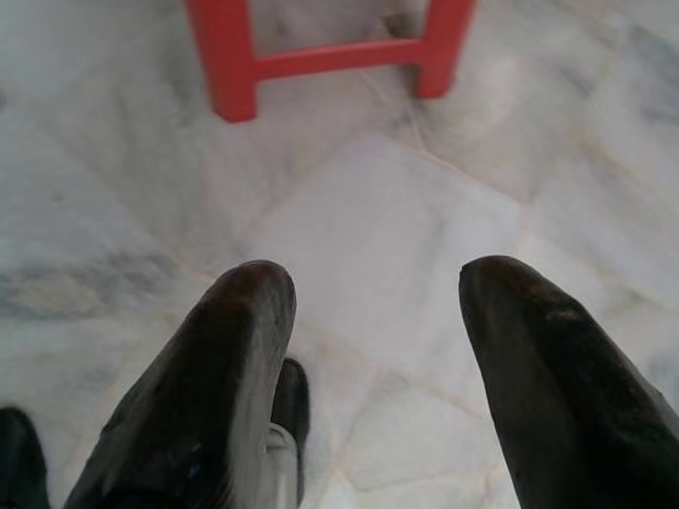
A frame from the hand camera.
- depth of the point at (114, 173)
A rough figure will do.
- 0.68 metres.
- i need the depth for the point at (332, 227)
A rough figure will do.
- 0.68 metres.
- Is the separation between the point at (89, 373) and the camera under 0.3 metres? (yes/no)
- No.
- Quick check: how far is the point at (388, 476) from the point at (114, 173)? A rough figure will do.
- 0.56 metres.
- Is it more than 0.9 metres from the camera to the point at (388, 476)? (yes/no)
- No.
